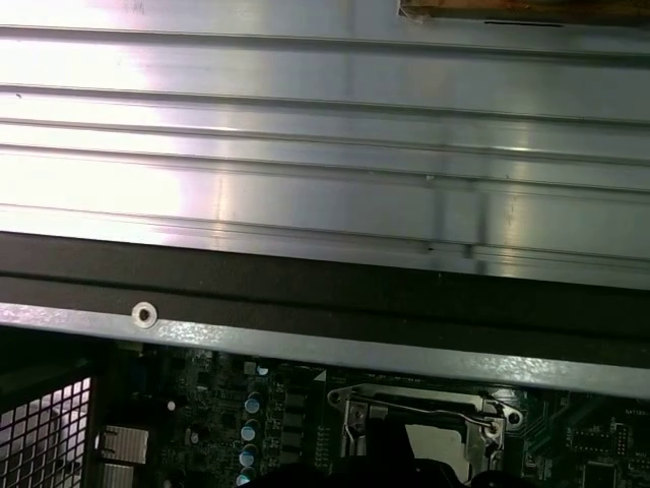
lens-to-surface at column 569, row 358 distance (cm) = 6.5
more distant of the surface at column 240, row 421 / the surface at column 225, row 338 = surface at column 240, row 421
camera range gap the surface at column 311, row 418 over the surface at column 518, row 376 (cm) = 15.2
Euclidean distance the surface at column 311, row 418 to the surface at column 518, row 376 (cm) = 17.2
estimated depth of the surface at column 260, row 451 (cm) = 21.8
measured depth of the surface at column 629, row 435 (cm) = 20.5
distance between the surface at column 629, row 435 and the surface at column 240, row 421 (cm) = 20.2
